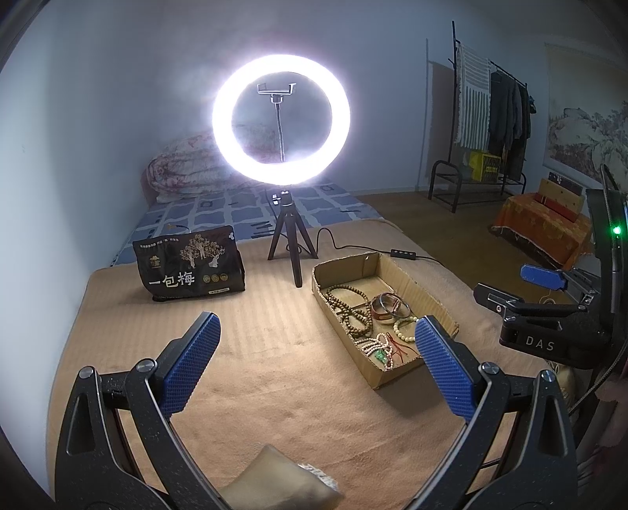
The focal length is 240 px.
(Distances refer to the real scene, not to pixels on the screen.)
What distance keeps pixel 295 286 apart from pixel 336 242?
0.716 feet

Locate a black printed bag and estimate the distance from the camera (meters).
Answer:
(188, 269), 0.453 meters

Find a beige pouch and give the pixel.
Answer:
[274,482]

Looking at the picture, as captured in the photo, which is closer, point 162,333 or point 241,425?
point 241,425

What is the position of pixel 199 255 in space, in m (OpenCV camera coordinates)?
(-0.233, 0.015, 0.450)

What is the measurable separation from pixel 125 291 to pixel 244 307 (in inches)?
13.41

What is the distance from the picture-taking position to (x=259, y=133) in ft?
3.507

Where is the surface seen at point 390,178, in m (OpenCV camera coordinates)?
(0.668, -0.616, 2.011)

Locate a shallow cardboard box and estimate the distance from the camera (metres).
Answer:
[408,292], 0.445 metres

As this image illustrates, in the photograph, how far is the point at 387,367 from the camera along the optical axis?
326 millimetres

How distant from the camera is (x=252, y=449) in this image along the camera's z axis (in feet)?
0.734

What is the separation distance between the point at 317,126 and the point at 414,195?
1066mm

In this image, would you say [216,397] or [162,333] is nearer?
[216,397]

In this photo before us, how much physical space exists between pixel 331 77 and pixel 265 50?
133.2 cm

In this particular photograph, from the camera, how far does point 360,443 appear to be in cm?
23.3

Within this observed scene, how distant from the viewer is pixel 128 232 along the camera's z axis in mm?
776

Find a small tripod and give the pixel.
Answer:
(286, 204)

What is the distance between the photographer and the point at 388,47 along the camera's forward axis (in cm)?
137.9

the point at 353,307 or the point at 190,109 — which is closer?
the point at 353,307

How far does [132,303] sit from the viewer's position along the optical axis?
436mm

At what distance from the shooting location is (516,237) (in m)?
1.247
